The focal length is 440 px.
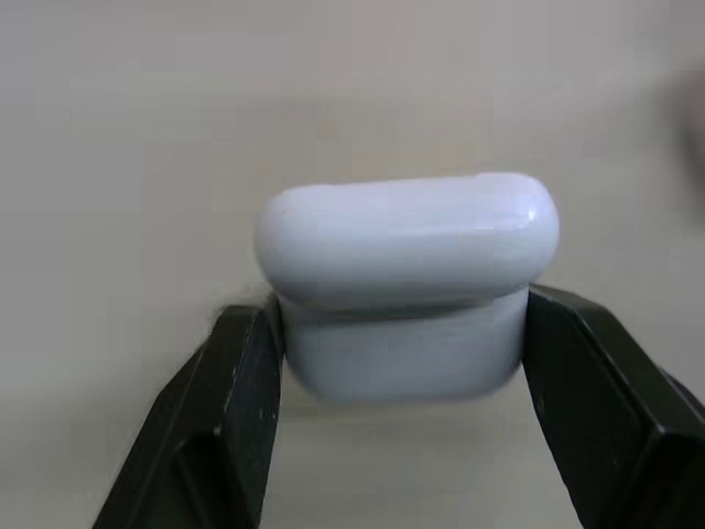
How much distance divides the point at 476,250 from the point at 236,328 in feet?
0.137

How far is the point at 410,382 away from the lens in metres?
0.085

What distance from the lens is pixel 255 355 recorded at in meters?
0.074

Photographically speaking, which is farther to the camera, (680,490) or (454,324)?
(454,324)

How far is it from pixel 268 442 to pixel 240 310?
24mm

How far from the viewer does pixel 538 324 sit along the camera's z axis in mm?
81

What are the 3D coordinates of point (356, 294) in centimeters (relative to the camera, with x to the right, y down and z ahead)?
(0.2, 0.4, 7.1)

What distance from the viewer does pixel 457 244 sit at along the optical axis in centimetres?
6.8

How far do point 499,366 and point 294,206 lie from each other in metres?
0.050

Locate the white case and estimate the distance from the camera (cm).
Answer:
(404, 280), 6.9 cm

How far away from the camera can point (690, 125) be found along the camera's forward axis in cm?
12.1

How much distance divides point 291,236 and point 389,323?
0.026 meters

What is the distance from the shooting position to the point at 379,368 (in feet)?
0.277

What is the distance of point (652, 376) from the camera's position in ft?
0.198

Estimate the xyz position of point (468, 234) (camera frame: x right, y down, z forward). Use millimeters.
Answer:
(19, -5, 68)

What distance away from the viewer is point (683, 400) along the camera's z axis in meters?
0.058

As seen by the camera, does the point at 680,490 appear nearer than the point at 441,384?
Yes
